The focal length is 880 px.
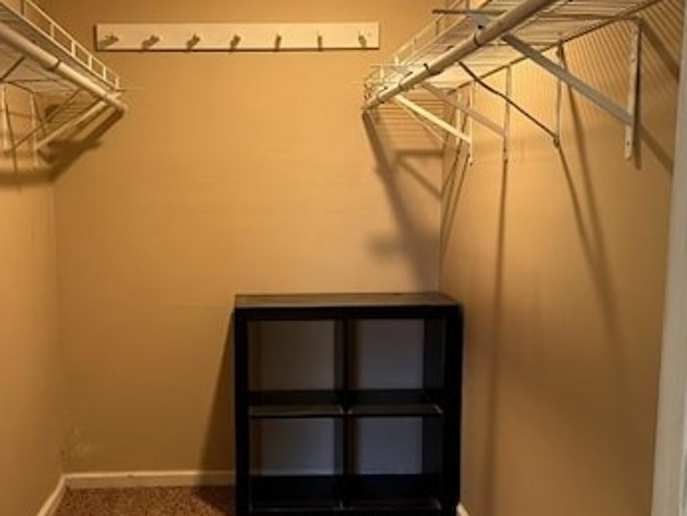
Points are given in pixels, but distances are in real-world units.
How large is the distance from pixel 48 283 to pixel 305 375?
109 centimetres

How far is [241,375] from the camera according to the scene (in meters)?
3.21

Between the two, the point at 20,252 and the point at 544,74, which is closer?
the point at 544,74

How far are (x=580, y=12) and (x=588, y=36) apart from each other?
219 mm

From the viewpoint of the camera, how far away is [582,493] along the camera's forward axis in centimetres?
212

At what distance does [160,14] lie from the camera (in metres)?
3.46

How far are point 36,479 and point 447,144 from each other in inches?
79.1

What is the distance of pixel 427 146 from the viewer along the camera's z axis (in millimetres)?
3593

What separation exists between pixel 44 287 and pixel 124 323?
40cm

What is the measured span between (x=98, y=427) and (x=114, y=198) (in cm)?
96

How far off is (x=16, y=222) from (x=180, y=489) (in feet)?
4.47

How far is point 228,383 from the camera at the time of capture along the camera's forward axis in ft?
11.9

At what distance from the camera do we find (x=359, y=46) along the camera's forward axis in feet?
11.6

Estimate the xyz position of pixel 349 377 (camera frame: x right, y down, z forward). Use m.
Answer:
(0.02, 0.49, 3.54)

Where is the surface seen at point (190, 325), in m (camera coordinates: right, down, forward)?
(-0.64, 0.28, 3.59)

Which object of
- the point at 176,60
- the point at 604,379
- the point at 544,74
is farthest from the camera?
the point at 176,60

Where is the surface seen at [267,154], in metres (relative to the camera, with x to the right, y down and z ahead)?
(-0.31, -0.41, 3.56)

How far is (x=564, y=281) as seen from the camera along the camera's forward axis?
2249 millimetres

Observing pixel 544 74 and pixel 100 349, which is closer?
pixel 544 74

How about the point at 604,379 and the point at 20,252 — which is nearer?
the point at 604,379

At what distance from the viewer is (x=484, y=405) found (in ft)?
9.88

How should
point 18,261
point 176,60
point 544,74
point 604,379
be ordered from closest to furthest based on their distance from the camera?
point 604,379, point 544,74, point 18,261, point 176,60

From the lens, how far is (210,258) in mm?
3577
